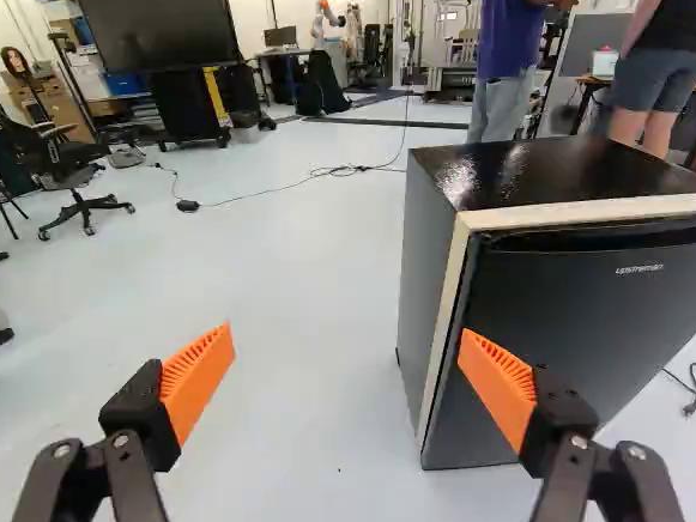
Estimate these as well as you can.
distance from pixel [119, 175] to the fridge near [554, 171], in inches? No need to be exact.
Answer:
158
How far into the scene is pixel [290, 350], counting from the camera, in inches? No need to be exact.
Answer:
45
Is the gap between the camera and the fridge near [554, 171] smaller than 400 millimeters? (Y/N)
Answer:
N
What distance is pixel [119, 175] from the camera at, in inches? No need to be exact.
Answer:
125
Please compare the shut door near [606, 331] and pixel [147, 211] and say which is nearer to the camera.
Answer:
shut door near [606, 331]
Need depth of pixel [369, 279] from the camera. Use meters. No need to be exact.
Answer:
1.48
